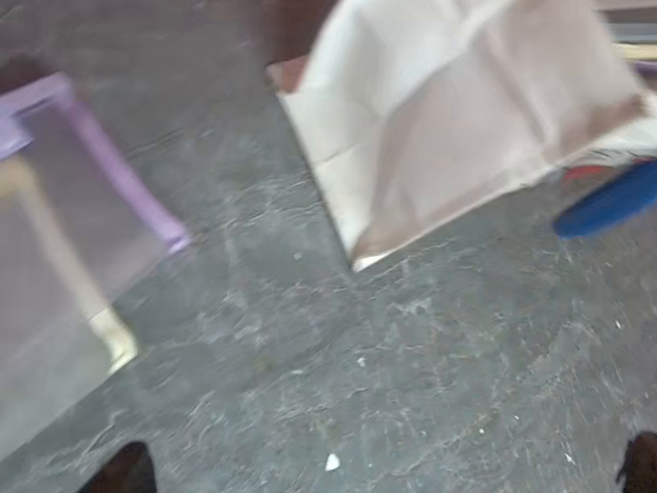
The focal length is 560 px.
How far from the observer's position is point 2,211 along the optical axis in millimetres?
318

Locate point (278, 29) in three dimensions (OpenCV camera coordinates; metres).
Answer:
(-0.037, -0.157, 0.422)

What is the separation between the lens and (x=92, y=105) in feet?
1.153

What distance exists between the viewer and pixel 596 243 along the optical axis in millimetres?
554

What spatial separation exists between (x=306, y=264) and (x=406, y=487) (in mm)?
153

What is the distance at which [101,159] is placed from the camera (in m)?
0.327

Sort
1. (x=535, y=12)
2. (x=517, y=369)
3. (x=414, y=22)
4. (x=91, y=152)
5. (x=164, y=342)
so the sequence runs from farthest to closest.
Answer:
(x=517, y=369) > (x=164, y=342) > (x=91, y=152) > (x=414, y=22) > (x=535, y=12)

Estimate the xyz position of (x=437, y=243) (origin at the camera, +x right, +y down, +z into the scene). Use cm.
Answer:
(9.0, -0.5, 45.6)

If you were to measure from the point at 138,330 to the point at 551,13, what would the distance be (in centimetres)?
27.2

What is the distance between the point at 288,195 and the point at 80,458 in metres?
0.181

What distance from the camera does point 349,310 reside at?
16.00 inches

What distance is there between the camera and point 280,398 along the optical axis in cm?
37.4

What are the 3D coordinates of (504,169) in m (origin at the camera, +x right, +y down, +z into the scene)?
(0.095, -0.039, 0.293)

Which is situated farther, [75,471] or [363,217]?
[363,217]

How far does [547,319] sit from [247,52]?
0.330 meters

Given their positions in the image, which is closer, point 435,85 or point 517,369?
point 435,85

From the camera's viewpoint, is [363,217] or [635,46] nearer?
[635,46]

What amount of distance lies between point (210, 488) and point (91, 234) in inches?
5.73

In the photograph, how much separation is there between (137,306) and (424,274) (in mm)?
207

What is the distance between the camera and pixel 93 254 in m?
0.327

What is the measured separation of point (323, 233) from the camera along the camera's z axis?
16.05 inches

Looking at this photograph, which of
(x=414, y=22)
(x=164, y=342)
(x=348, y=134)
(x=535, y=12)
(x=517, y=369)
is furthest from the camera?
(x=517, y=369)

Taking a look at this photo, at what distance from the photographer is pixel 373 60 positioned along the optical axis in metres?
0.343
